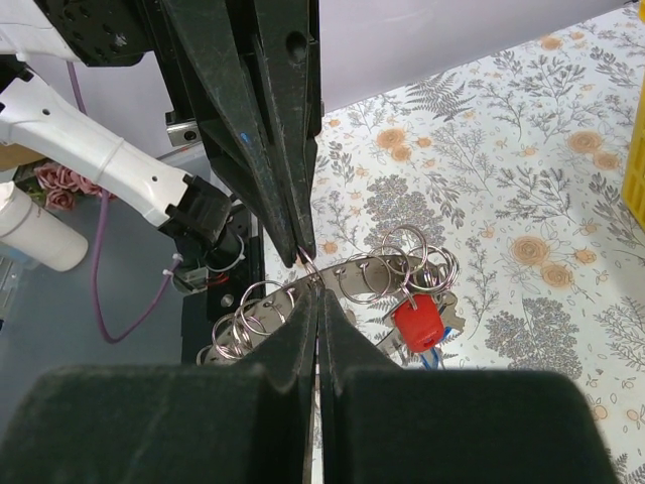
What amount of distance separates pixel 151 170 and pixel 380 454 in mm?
487

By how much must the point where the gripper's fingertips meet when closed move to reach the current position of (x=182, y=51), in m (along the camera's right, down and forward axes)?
(-0.052, -0.094, 0.002)

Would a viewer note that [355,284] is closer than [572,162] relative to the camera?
Yes

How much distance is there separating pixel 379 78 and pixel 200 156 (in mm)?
378

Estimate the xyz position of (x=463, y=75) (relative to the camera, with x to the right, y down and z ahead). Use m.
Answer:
(0.235, -0.287, 0.660)

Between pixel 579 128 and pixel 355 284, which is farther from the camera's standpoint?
pixel 579 128

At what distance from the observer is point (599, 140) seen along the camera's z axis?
50.9cm

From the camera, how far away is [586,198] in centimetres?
47.2

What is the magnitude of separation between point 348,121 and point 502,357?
45.8 cm

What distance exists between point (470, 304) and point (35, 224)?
2.202 feet

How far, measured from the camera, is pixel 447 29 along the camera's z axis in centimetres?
68.3

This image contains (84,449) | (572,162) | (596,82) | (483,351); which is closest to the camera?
(84,449)

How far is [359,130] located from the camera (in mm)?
667

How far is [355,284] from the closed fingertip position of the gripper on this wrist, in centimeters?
2.8

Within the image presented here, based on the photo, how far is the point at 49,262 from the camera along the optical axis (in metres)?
0.689

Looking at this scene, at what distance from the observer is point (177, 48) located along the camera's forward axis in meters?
0.151

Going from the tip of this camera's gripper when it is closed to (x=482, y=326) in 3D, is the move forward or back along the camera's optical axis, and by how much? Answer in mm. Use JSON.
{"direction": "forward", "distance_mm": 283}

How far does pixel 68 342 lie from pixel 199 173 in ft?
1.181

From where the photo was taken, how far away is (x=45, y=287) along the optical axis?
2.343 ft

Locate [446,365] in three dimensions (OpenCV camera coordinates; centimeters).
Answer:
(13.3, 12.7, 42.3)

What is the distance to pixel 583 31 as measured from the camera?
2.052 ft

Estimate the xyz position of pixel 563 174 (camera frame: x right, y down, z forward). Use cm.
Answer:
(30.6, -9.1, 49.9)

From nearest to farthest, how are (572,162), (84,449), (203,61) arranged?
(84,449)
(203,61)
(572,162)

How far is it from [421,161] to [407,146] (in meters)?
0.041

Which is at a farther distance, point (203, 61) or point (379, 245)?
point (379, 245)

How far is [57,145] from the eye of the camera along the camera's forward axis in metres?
0.405

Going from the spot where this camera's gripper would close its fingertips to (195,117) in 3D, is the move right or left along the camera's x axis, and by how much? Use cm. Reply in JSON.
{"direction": "left", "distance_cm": 5.6}
